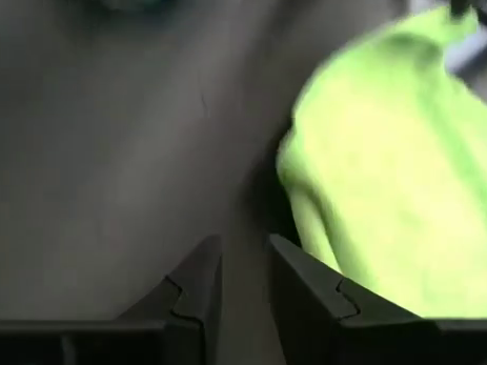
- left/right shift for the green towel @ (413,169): right by 12.5 cm
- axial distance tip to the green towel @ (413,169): 12.6 cm
